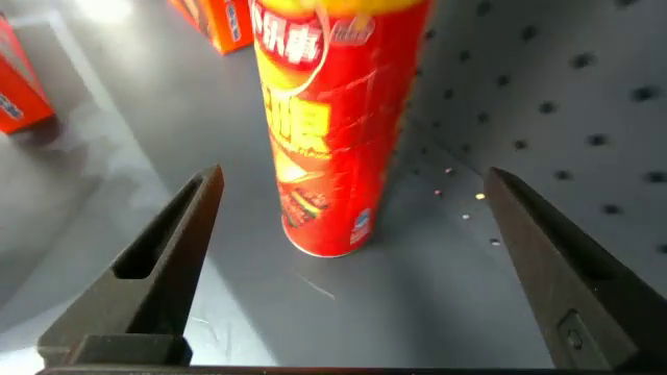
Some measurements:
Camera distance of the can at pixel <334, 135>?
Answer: 144 millimetres
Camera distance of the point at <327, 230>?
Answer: 214 millimetres
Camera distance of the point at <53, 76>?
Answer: 350 millimetres
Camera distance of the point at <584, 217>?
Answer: 181 millimetres
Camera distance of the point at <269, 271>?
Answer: 244 millimetres
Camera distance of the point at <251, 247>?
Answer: 254 millimetres
